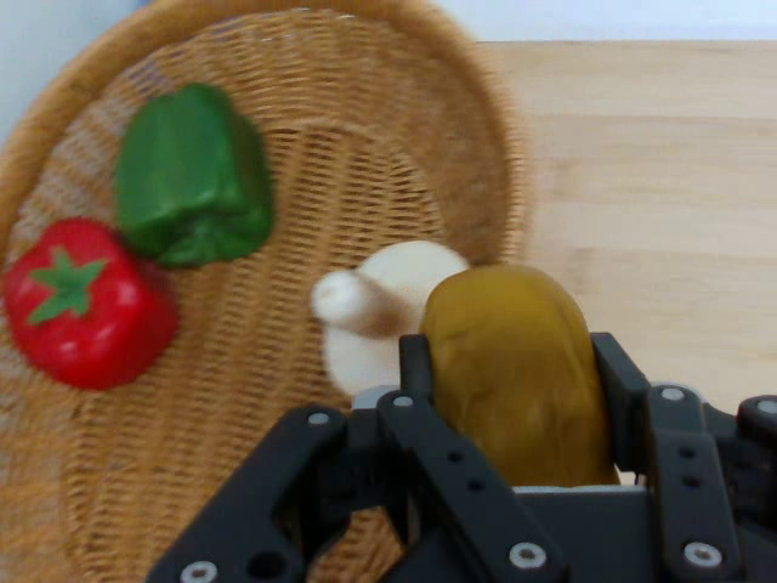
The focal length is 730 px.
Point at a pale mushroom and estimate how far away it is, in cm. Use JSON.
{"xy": [383, 309], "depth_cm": 28.9}
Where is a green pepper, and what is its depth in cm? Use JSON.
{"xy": [193, 175], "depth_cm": 33.9}
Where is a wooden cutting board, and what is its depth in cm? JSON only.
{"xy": [654, 193], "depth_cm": 36.0}
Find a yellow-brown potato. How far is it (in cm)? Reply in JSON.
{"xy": [519, 371], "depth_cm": 17.0}
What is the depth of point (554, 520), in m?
0.112
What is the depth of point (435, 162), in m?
0.380
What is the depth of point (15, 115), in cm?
40.8
